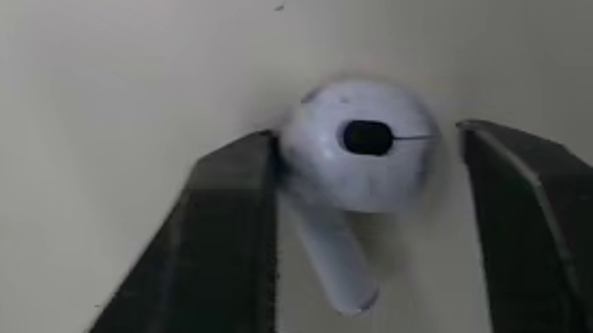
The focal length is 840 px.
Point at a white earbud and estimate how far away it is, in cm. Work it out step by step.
Pixel: (359, 138)
Endpoints: (311, 258), (382, 83)
Size in the image = sqrt((382 - 311)^2 + (258 - 83)^2) = 189 px
Physical size ≈ 2.4 cm
Depth = focal length * physical size / size in the image = 840 * 2.4 / 189 = 10.7 cm
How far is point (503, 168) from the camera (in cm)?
8.3
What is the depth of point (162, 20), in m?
0.099
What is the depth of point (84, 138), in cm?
10.4
